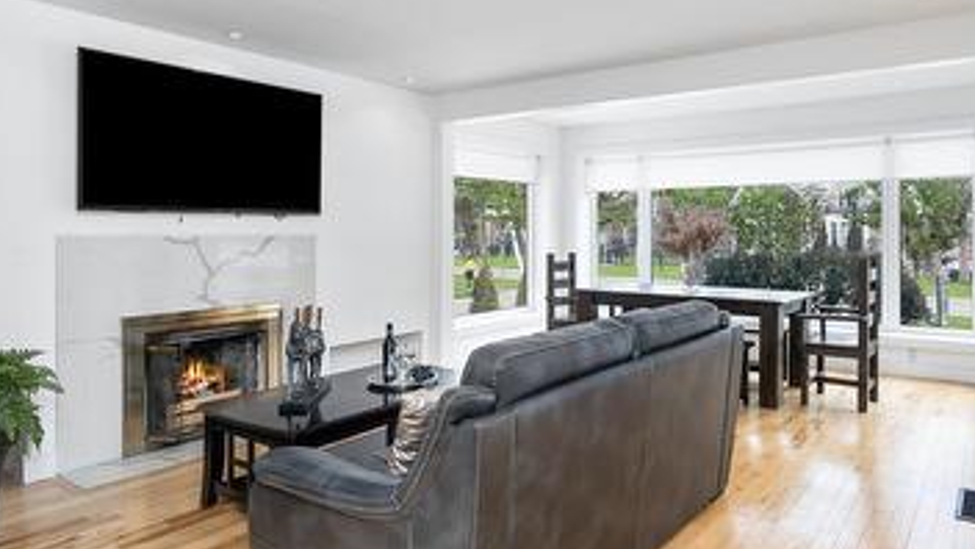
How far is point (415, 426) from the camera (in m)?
1.979
